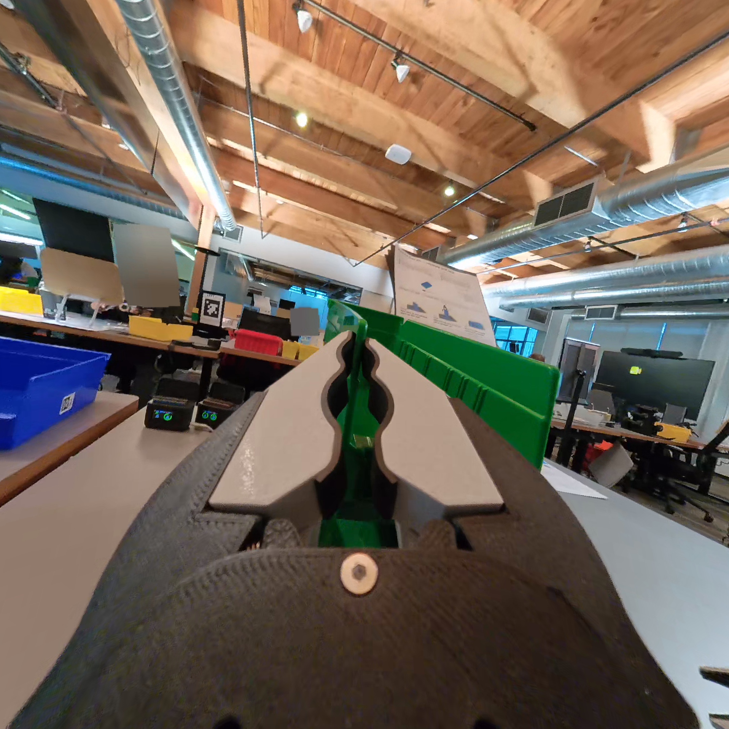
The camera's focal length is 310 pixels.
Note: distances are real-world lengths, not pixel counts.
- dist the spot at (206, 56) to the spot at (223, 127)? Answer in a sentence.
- The distance is about 1.23 m.
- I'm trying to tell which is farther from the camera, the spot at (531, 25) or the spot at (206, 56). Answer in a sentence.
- The spot at (206, 56) lies farther out.
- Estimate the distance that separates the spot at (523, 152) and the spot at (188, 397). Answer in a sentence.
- I get 4.37 m.
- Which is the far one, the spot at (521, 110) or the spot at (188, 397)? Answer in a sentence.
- The spot at (521, 110) is the farther one.
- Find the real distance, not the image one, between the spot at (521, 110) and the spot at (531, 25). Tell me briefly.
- About 0.83 m, straight-line.
